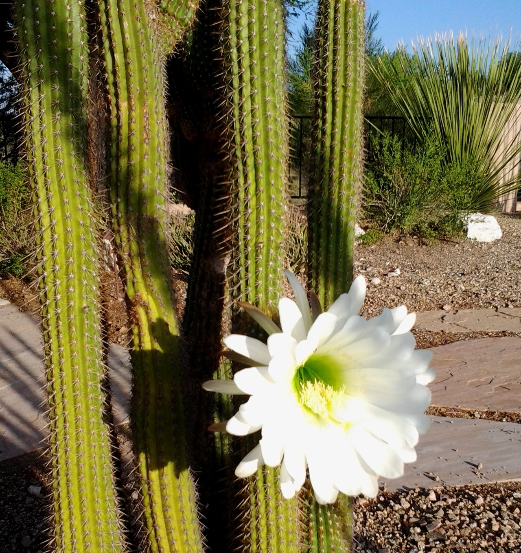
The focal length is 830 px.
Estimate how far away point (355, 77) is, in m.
0.75
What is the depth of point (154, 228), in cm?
71.2
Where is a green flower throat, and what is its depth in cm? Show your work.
Location: (320, 385)
Edges: (317, 354), (322, 418)
Span in the image = √((322 - 317)² + (418 - 354)²) = 64 px
True span ≈ 4.9 cm
Distance = focal length × true span / span in the image = 830 × 4.9 / 64 = 63.5 cm
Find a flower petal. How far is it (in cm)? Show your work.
Location: (401, 400)
Edges: (363, 398), (430, 400)
Span in the image = √((430 - 363)² + (400 - 398)²) = 67 px
True span ≈ 5.1 cm
Distance = focal length × true span / span in the image = 830 × 5.1 / 67 = 63.2 cm
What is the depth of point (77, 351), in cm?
69.8
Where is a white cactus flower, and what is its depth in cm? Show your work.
Location: (331, 394)
Edges: (317, 500), (359, 276)
Span in the image = √((359 - 317)² + (500 - 276)²) = 228 px
True span ≈ 17.4 cm
Distance = focal length × true span / span in the image = 830 × 17.4 / 228 = 63.3 cm
